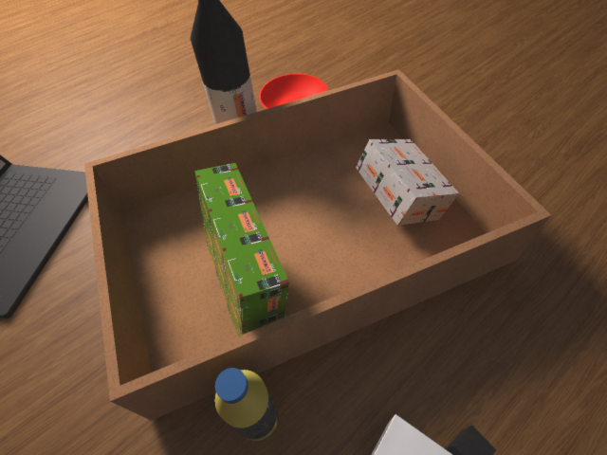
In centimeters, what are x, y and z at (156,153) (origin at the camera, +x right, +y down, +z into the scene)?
(-25.5, -12.9, 65.8)

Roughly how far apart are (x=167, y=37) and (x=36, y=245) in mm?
733

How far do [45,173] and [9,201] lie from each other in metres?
0.083

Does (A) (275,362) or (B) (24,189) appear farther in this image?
(B) (24,189)

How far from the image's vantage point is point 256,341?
0.448m

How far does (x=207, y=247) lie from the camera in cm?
66.4

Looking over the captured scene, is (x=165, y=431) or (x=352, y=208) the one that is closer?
(x=165, y=431)

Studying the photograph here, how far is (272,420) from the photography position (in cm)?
46.4

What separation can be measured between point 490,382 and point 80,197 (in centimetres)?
76.8

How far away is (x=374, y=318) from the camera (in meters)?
0.556

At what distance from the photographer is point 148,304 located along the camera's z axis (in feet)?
1.986

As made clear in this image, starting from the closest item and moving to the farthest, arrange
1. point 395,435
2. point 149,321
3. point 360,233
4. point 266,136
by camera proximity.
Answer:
point 395,435, point 149,321, point 360,233, point 266,136

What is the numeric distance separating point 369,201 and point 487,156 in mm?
208

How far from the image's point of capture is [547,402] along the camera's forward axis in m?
0.498

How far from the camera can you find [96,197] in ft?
1.927

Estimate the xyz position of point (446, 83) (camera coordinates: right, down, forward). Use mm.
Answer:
(342, -344, 912)

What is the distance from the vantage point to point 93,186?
602mm
